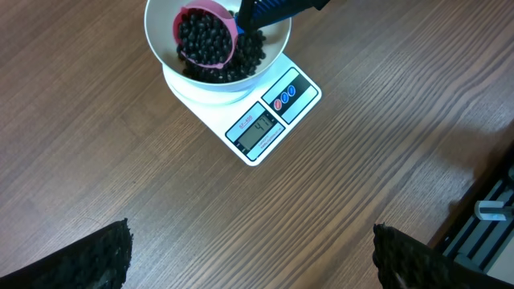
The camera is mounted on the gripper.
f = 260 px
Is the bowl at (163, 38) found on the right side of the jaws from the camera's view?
no
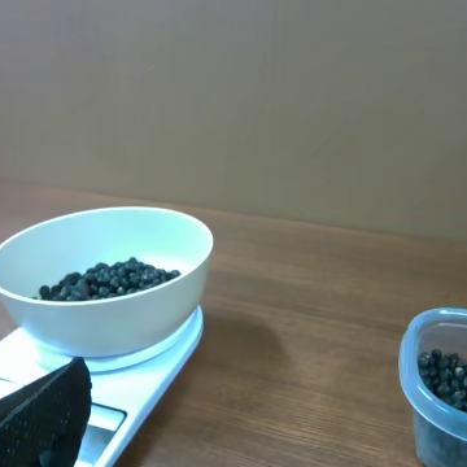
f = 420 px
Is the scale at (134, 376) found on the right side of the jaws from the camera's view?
no
